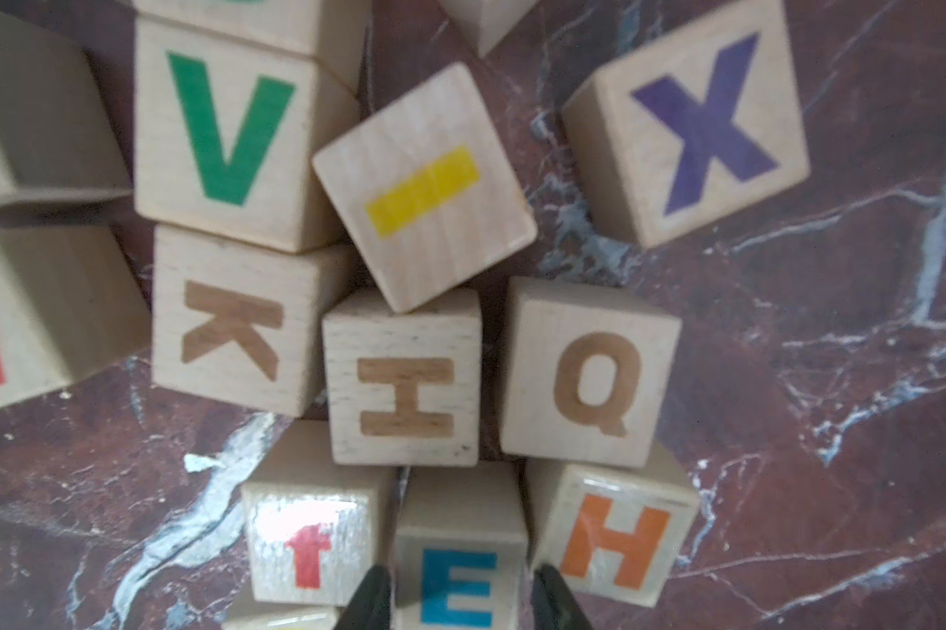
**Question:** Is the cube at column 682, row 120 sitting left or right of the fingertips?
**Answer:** right

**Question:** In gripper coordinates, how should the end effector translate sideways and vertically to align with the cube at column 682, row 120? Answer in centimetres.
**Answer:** 3.6 cm to the right and 8.7 cm up

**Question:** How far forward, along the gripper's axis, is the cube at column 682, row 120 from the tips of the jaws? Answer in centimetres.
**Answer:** roughly 1.6 cm

